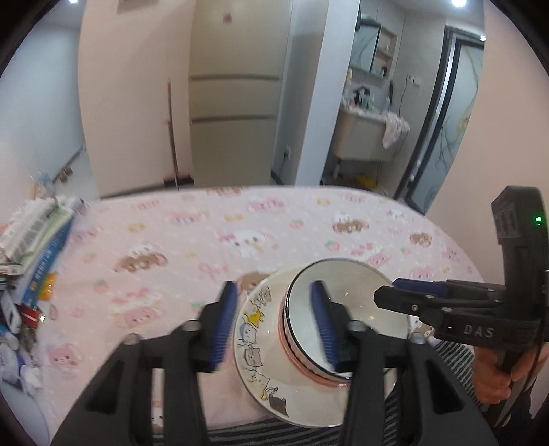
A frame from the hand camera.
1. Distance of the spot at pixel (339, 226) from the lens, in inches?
The camera is 16.8 in from the spot at pixel (339, 226).
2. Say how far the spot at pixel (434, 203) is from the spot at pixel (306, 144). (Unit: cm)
They're about 102.2 cm apart.
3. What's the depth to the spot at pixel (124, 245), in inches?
It's about 12.3 in away.
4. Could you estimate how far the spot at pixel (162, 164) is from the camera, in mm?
It's 1390 mm away.
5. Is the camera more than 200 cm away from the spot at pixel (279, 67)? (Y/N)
N.
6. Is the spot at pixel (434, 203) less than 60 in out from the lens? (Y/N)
Y.
